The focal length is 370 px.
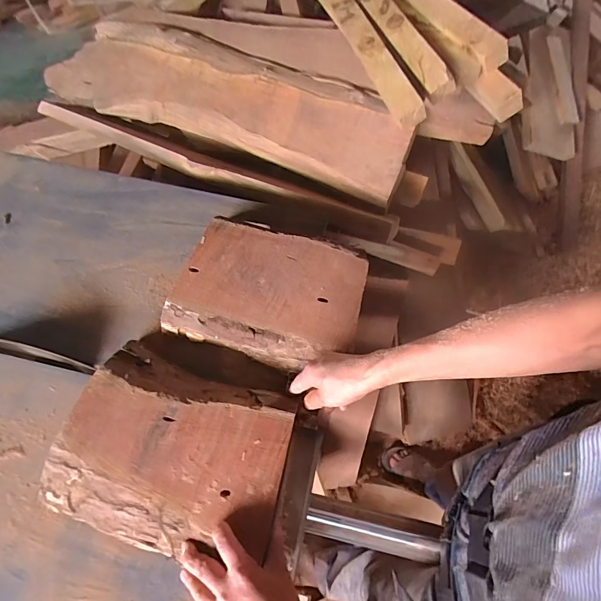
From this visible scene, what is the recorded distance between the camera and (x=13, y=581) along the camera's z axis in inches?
18.86

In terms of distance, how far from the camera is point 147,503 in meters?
0.478

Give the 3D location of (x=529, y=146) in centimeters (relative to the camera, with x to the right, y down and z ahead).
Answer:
(88.4, -59.4, 144.5)

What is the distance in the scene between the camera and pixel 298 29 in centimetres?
95.3

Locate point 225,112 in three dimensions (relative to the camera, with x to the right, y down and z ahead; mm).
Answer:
(-184, -461, 921)

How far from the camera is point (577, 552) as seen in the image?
0.232 m

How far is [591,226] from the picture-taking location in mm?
1617

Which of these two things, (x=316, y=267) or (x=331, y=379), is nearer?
(x=331, y=379)

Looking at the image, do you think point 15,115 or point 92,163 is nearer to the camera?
point 92,163

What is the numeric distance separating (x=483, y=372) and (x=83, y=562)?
1.834 feet

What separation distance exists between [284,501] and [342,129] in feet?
2.439

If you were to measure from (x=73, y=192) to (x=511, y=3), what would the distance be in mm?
1493

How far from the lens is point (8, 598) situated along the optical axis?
1.544 ft

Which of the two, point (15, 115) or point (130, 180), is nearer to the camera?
point (130, 180)

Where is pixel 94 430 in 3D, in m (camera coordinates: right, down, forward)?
(-0.284, 0.179, 0.516)

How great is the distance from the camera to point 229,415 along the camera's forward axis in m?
0.528

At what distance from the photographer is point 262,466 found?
49.8cm

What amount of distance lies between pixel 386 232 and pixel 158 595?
2.303 ft

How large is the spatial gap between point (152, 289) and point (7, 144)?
47.00 inches

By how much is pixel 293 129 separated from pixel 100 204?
45.6cm

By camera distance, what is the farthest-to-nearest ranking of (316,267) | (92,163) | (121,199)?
(92,163)
(121,199)
(316,267)

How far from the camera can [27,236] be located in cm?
73.2

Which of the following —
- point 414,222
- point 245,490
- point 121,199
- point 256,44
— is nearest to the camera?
point 245,490
